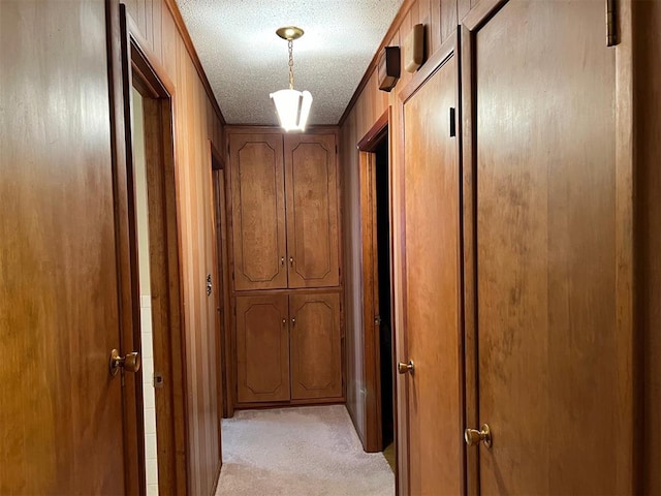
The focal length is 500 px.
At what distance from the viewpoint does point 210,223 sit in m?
3.00

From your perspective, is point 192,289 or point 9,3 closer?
point 9,3

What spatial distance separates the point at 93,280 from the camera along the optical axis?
1.05m

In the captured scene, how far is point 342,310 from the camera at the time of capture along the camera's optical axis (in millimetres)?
4016

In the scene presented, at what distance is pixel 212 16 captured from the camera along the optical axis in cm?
193

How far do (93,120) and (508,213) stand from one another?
932 mm

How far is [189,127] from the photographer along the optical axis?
2.24 m

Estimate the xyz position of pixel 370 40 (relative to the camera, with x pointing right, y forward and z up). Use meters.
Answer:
(0.18, 2.26, 0.94)

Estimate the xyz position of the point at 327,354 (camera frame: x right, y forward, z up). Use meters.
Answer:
(-0.02, 4.04, -0.87)

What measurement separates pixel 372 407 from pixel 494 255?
2.24 m

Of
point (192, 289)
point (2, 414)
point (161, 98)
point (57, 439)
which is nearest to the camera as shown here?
point (2, 414)

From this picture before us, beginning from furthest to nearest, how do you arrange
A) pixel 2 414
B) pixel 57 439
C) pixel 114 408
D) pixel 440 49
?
pixel 440 49 > pixel 114 408 > pixel 57 439 > pixel 2 414

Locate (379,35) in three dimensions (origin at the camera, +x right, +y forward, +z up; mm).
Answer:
(218, 2205, 945)

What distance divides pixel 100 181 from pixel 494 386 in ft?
3.46

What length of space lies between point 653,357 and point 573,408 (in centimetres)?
25

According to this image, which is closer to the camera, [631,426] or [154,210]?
[631,426]

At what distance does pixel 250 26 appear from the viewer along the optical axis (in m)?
2.04

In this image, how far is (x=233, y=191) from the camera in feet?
12.7

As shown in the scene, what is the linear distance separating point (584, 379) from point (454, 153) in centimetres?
77

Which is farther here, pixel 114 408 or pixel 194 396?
pixel 194 396

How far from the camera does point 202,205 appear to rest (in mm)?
2637

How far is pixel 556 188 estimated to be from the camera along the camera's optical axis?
922mm

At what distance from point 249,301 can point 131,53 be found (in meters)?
2.76
